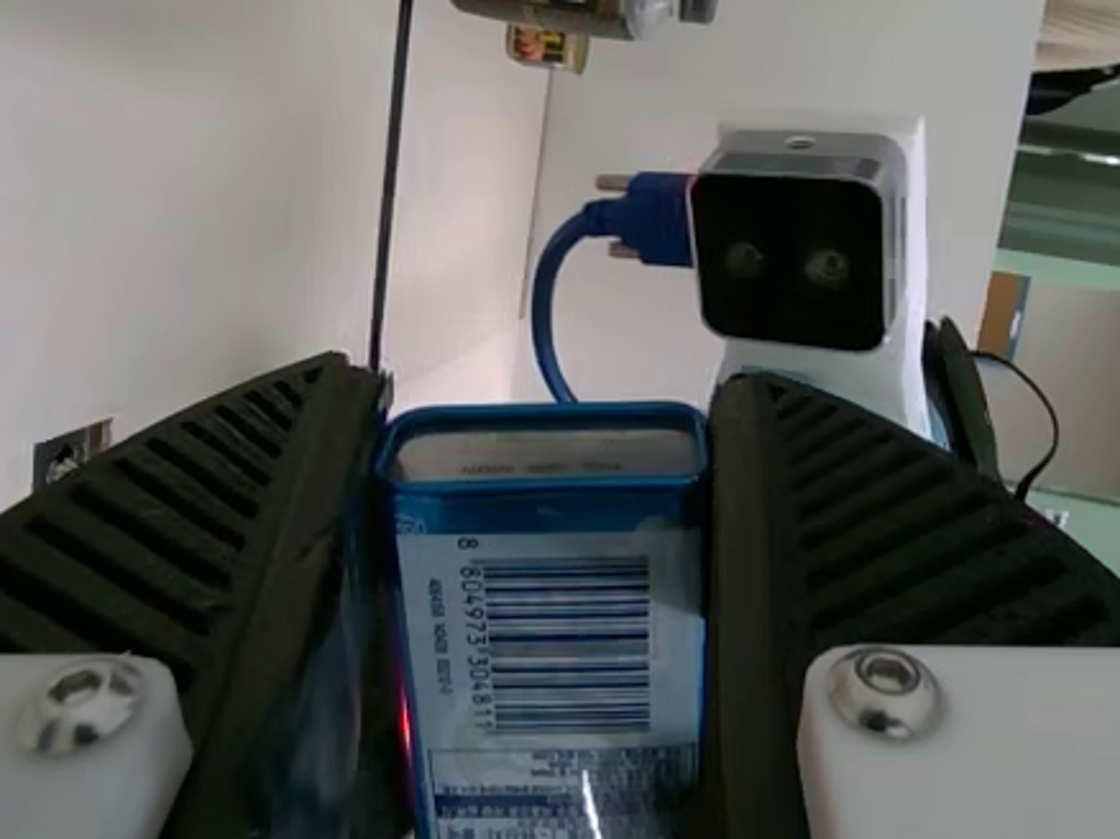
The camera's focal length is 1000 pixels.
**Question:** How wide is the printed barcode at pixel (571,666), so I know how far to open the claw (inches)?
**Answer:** Best guess: 0.7 inches.

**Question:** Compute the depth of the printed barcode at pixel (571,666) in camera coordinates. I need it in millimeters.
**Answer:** Looks like 114 millimeters.

